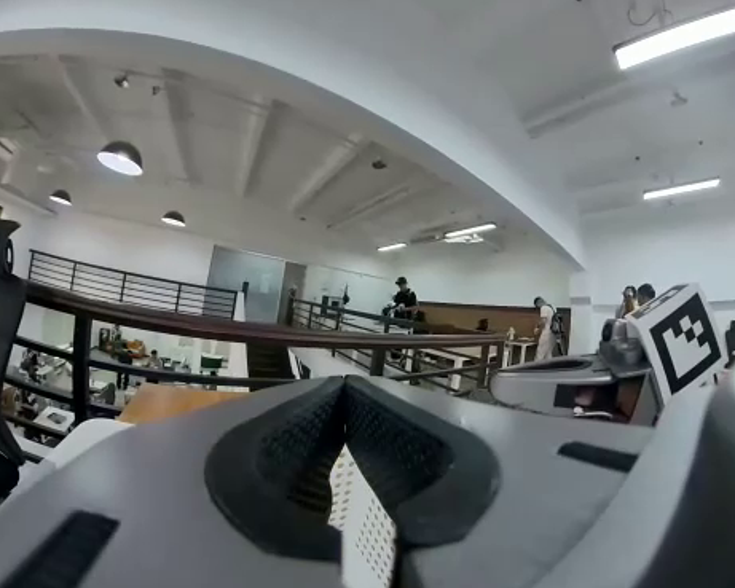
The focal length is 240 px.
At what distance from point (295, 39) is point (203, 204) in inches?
238.50

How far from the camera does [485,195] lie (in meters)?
1.893

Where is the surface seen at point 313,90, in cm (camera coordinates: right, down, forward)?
(-25.7, -103.3, 94.5)

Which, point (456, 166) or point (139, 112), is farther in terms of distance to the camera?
point (139, 112)

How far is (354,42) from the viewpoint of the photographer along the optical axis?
104.9cm

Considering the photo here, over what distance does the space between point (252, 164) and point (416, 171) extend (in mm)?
3347

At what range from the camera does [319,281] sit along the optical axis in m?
6.988

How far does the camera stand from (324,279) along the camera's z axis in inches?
277.57

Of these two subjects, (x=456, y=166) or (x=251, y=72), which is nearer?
(x=251, y=72)

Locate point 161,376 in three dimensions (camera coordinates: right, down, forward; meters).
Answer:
(-0.717, 0.322, 0.675)

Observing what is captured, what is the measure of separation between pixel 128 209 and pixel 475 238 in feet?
28.239

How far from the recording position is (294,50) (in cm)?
83.7

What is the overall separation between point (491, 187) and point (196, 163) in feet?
18.438

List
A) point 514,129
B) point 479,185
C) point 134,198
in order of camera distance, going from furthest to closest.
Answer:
point 134,198, point 514,129, point 479,185

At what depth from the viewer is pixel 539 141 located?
2537 mm

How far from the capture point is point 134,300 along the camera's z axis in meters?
4.622

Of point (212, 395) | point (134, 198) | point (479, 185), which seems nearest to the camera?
point (212, 395)

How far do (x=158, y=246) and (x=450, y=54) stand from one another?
23.649ft

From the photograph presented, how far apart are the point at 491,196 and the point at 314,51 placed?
5.769ft

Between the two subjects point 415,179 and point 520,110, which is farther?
point 415,179

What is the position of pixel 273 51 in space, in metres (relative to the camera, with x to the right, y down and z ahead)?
(-0.441, -1.189, 0.779)

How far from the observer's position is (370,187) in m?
4.659

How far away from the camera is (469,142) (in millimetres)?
1657
